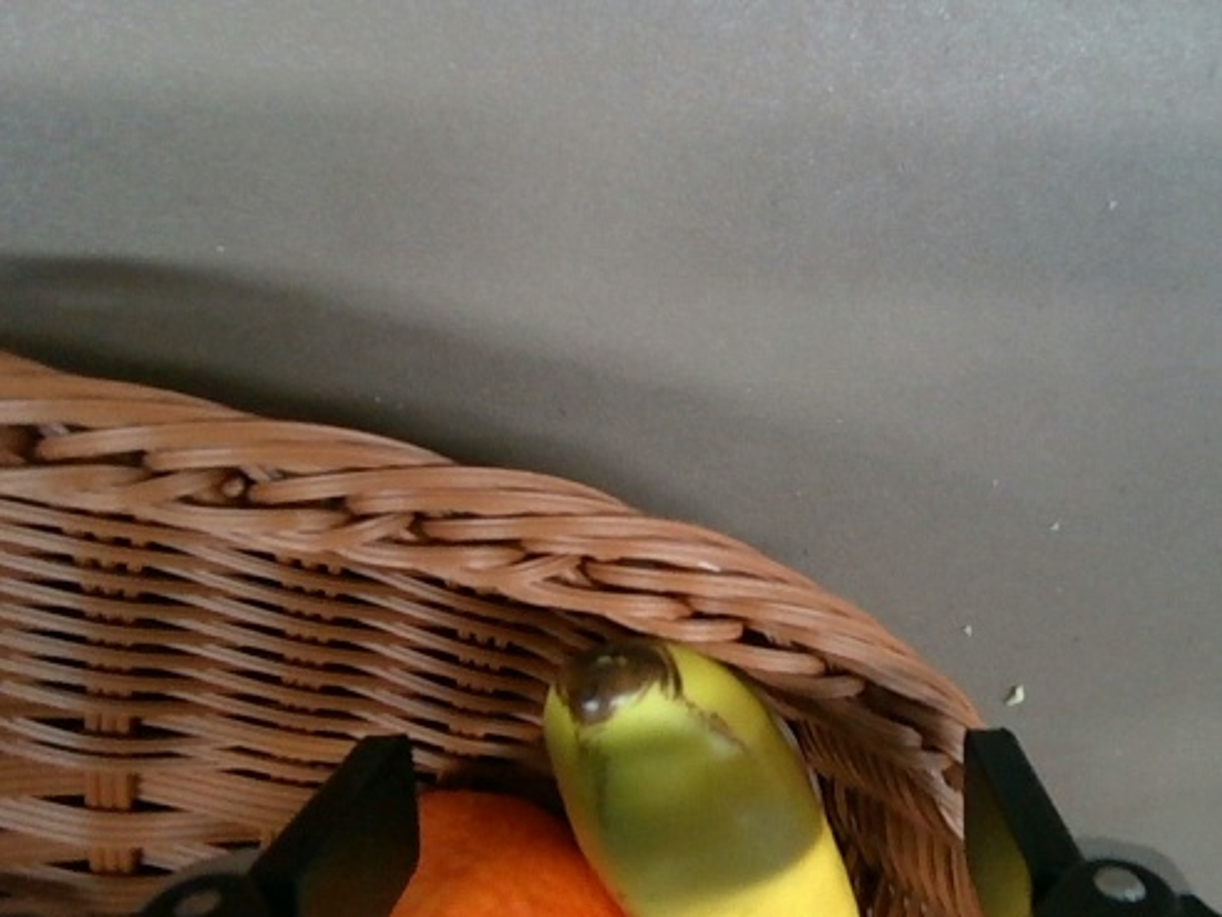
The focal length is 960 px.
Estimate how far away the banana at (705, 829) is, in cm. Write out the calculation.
Actual size ≈ 3.9 cm
Endpoints: (593, 868), (818, 790)
Apparent size = sqrt((818 - 593)^2 + (868 - 790)^2) = 238 px
Depth = focal length * actual size / apparent size = 960 * 3.9 / 238 = 15.7 cm
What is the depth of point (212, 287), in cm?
17.1
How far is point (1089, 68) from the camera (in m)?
0.191
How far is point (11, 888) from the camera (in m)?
0.195
